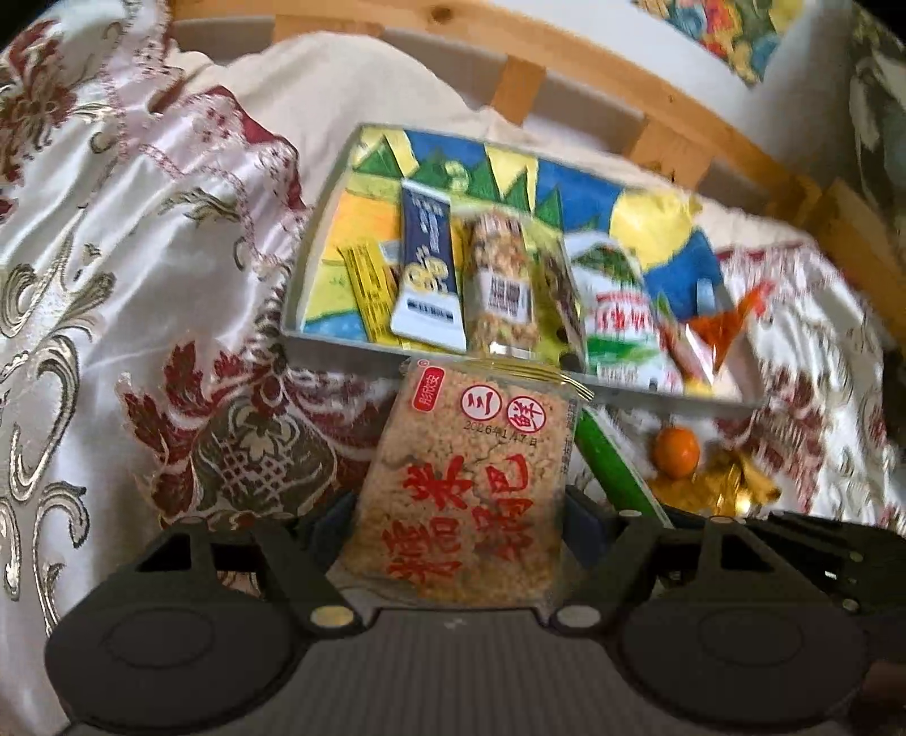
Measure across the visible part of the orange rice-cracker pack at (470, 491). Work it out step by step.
Physical span: about 7.0 cm
Endpoints: (370, 466), (561, 514)
Span in pixels = sqrt((561 - 370)^2 + (514 - 466)^2) = 197 px
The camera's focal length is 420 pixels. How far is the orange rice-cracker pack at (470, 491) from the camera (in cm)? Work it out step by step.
Distance from the camera = focal length * physical span / span in pixels = 420 * 7.0 / 197 = 14.9 cm
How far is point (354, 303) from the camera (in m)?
0.26
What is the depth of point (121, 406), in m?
0.14
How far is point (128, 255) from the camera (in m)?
0.16
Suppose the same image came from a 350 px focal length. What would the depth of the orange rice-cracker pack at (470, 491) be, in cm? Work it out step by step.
Distance from the camera = focal length * physical span / span in pixels = 350 * 7.0 / 197 = 12.4 cm
